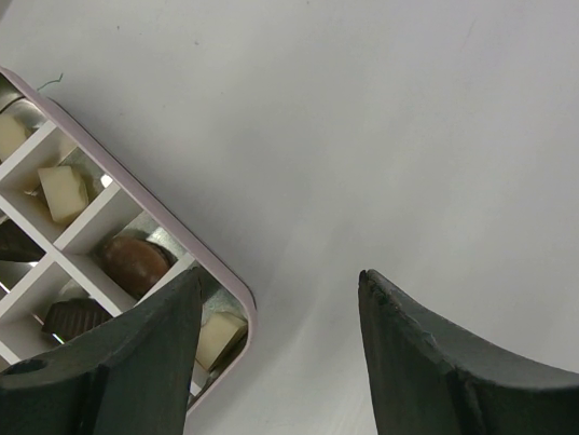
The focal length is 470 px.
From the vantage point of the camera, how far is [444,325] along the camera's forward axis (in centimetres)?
9.7

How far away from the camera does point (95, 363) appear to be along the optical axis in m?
0.074

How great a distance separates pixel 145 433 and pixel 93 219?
0.465 ft

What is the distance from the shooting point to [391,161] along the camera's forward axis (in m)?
0.270

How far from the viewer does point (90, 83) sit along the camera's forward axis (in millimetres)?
260

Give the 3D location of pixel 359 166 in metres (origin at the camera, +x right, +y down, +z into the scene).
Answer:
(0.040, -0.029, 0.269)

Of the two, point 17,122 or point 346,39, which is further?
point 346,39

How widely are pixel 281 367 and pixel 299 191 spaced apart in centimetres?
9.9

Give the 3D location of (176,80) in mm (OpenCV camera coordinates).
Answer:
(-64, -77, 264)

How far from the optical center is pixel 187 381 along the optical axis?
0.407 feet

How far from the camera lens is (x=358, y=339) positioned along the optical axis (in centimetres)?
26.4

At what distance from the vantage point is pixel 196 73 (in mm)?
265

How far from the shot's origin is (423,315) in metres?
0.103

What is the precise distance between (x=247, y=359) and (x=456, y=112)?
186 millimetres

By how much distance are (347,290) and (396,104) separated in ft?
0.365

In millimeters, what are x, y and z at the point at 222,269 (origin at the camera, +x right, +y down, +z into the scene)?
(-32, 25, 223)

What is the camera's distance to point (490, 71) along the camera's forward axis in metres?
0.277

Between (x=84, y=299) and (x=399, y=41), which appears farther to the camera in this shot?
(x=399, y=41)

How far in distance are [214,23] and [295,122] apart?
74 millimetres

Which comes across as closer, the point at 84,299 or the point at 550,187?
the point at 84,299
